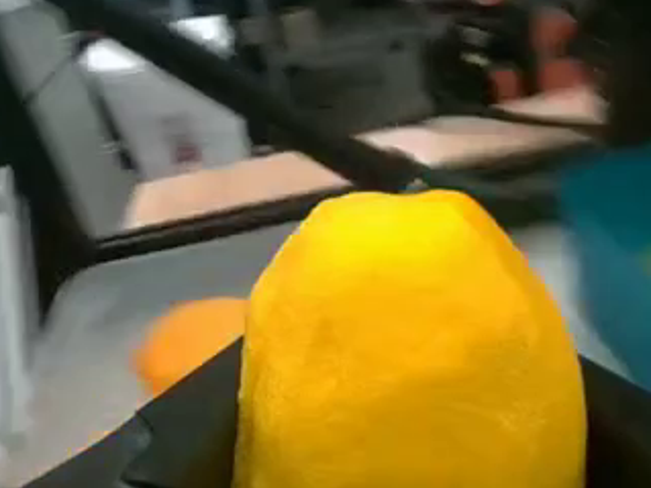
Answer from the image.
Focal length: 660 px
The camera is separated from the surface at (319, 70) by 3.0 metres.
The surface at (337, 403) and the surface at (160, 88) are 2.0 metres apart.
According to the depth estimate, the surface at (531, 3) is 1.7 metres from the camera.
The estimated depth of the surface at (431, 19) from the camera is 2.3 metres.
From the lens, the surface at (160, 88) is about 2.0 metres away.
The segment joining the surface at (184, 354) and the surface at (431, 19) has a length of 2.3 metres.
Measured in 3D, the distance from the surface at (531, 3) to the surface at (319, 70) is 1.4 metres.
